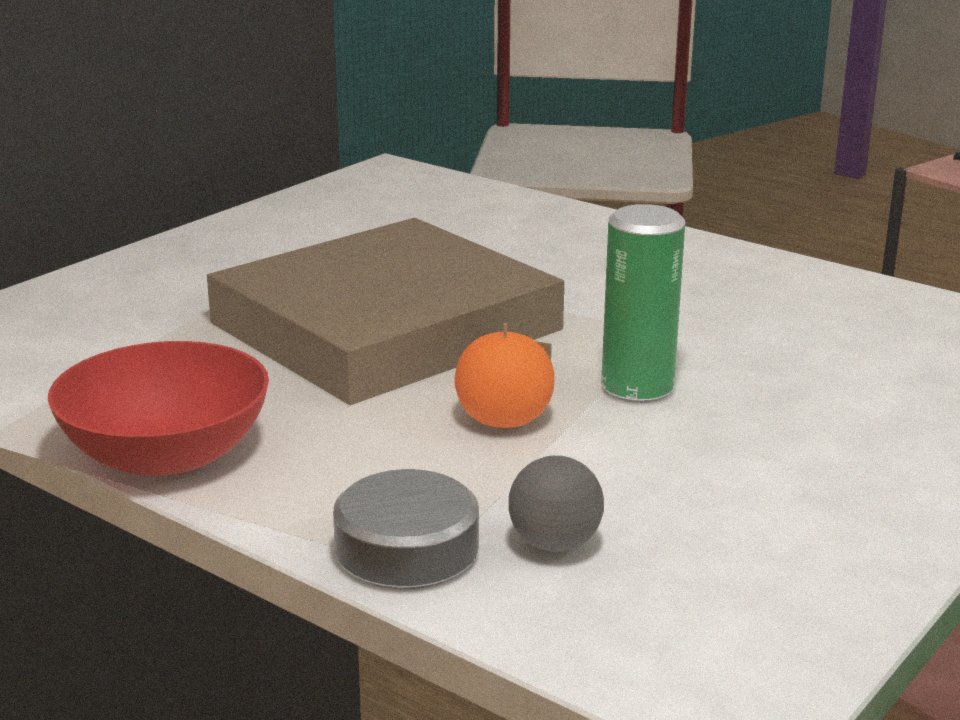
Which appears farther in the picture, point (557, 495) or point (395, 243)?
point (395, 243)

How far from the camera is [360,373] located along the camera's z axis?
1033mm

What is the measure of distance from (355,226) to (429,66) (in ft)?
8.607

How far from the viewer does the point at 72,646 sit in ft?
4.976

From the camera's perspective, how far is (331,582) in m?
0.836

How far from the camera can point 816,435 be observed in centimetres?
100.1

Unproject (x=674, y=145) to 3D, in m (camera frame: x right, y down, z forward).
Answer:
(0.408, -0.450, 3.061)

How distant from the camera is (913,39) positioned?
4.641 m

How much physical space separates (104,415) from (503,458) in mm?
272

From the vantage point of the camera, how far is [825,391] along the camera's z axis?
1.062 m

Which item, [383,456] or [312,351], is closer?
[383,456]

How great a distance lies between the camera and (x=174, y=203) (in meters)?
1.467

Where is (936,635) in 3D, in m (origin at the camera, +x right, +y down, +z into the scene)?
(0.256, 0.154, 0.817)

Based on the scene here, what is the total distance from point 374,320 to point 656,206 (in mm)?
221

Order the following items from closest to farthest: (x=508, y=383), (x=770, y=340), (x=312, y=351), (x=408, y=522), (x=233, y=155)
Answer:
(x=408, y=522), (x=508, y=383), (x=312, y=351), (x=770, y=340), (x=233, y=155)

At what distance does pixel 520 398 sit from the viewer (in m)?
0.974

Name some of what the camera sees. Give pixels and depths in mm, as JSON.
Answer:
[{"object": "box", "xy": [381, 306], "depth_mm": 1092}, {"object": "can", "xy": [642, 302], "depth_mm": 1007}]

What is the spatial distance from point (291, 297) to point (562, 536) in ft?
1.183
